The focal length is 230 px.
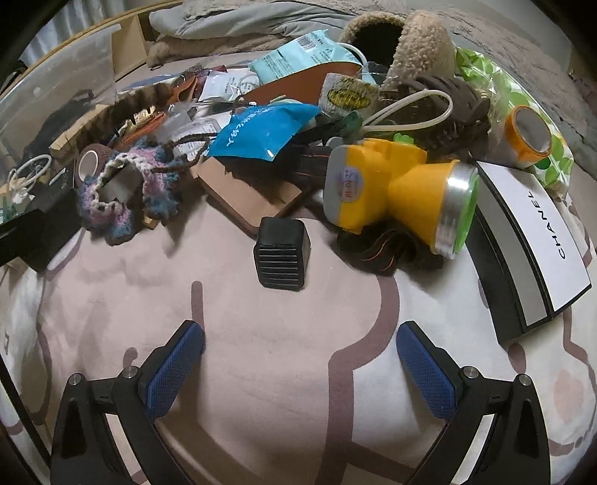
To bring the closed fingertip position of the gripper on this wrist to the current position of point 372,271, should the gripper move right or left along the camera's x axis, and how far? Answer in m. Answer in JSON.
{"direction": "right", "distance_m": 0.039}

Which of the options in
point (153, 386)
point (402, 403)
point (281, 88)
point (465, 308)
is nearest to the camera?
point (153, 386)

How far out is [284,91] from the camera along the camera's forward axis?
0.505ft

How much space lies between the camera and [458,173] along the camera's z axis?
0.258ft

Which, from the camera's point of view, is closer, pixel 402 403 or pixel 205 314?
pixel 402 403

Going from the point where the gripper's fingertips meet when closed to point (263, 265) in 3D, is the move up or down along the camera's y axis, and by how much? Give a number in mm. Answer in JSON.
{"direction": "up", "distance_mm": 32}

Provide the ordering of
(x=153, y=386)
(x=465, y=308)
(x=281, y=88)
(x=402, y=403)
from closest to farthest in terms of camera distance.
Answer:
(x=153, y=386), (x=402, y=403), (x=465, y=308), (x=281, y=88)

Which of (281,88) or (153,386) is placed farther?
(281,88)

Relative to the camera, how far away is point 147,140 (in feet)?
0.426

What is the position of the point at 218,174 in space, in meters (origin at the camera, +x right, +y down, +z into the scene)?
(-0.052, -0.052, 0.133)

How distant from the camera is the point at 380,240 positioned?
11.6 cm

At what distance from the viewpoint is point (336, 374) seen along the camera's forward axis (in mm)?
95

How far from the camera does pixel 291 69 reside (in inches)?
6.54

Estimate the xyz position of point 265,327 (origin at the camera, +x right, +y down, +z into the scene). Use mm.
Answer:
(-17, 35, 108)

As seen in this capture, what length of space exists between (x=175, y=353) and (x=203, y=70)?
1.260 ft

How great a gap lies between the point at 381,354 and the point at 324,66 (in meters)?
0.196

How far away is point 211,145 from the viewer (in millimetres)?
140

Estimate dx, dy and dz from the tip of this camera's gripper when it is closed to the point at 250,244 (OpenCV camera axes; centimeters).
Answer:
(-3.1, -4.3, 0.4)

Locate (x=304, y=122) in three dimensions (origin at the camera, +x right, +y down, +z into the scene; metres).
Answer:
(0.003, -0.086, 0.131)

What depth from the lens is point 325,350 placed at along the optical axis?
10.2 centimetres

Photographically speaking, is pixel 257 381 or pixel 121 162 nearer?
pixel 257 381

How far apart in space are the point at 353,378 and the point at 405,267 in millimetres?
68

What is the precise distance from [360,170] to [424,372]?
9.1 cm

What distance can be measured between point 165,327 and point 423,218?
0.141 m

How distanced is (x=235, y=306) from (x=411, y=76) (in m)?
0.190

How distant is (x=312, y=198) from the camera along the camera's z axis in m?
0.151

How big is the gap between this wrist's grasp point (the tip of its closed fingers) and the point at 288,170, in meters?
0.091
